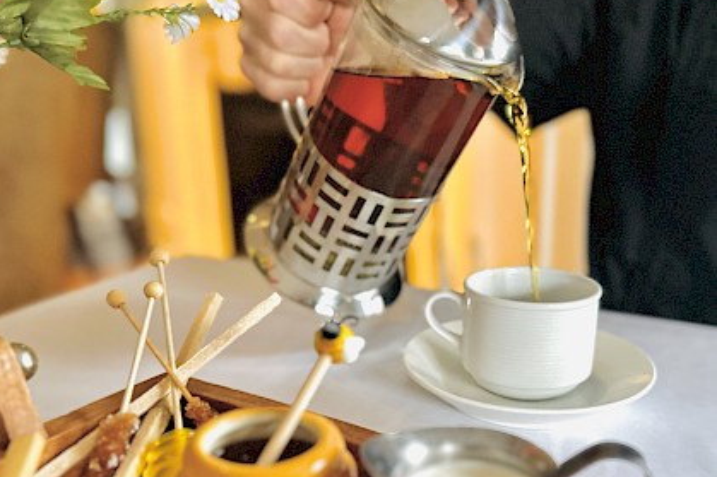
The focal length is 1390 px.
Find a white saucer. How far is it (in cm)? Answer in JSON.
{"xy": [584, 400], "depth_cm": 76.7}
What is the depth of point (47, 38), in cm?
68.1
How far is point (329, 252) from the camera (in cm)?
81.4
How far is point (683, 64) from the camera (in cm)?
104.4
